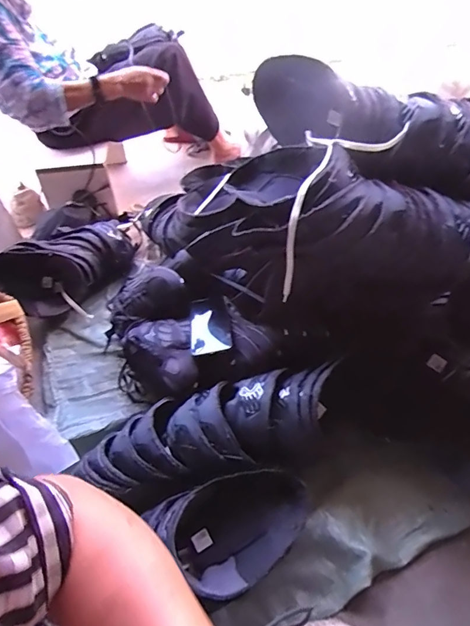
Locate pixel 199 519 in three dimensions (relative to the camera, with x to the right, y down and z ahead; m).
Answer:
(-0.057, 0.328, 0.713)

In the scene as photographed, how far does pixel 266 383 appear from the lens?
777 mm

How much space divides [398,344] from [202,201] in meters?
0.636

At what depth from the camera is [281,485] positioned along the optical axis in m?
0.736

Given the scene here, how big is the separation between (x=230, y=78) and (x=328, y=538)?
233.8 cm

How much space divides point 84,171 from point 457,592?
1314 mm

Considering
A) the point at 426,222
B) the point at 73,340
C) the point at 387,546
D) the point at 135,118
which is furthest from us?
the point at 135,118

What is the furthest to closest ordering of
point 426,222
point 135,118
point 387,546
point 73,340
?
point 135,118, point 73,340, point 387,546, point 426,222

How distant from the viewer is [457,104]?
689mm

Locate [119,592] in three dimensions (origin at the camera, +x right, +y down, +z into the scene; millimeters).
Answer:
(-71, 171, 275)

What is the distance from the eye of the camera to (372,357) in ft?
2.770

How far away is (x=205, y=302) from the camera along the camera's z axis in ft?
3.123

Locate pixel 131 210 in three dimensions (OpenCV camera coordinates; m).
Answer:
(-0.354, -0.351, 1.471)

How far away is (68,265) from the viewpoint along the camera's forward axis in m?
1.046

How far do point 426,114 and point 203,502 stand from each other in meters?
0.700

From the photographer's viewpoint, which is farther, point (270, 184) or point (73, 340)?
point (73, 340)

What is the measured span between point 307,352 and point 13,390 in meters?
0.548

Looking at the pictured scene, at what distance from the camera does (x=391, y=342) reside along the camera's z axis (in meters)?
0.825

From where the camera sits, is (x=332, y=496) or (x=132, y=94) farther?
(x=132, y=94)

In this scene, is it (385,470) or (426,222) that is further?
(385,470)

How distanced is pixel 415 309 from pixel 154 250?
2.541 ft

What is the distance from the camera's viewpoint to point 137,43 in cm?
132.4

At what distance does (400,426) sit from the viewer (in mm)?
832
